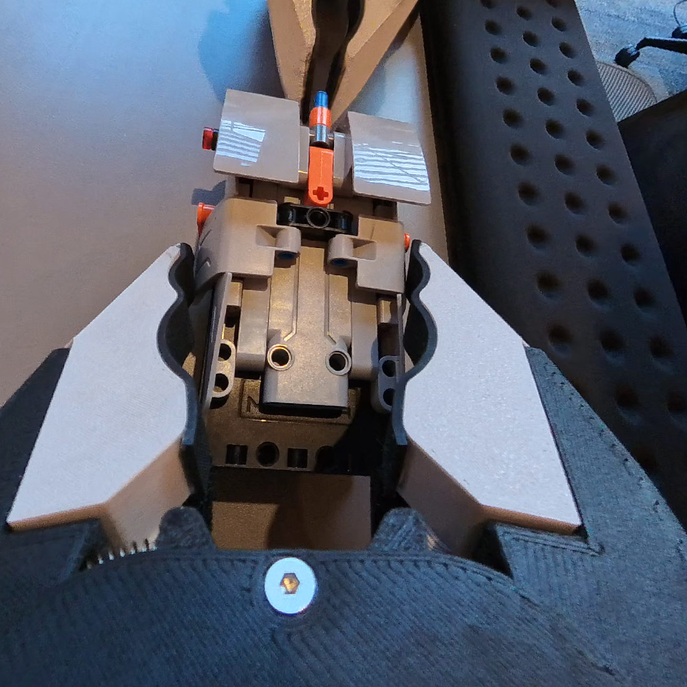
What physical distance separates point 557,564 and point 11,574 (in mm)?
70

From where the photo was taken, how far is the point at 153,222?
15.6 cm

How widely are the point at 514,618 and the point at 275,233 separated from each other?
9.9 centimetres

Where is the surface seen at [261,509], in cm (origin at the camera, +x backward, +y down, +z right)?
(-14.4, 5.1, -2.7)

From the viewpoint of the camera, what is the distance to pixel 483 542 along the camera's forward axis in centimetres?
6.8

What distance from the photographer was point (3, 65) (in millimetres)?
152

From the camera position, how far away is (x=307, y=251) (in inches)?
5.01

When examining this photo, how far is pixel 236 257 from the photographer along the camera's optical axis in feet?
0.373

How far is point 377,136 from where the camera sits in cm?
13.4

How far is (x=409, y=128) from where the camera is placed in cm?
14.0

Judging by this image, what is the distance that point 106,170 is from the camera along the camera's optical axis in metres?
0.155

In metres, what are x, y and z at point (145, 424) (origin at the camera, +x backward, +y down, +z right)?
(-0.074, 0.013, -0.035)

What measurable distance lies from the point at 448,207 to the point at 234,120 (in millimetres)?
114

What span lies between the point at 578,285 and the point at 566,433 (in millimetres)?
123

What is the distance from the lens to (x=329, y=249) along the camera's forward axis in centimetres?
12.4

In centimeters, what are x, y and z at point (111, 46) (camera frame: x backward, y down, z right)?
(-17.0, -13.6, -10.6)
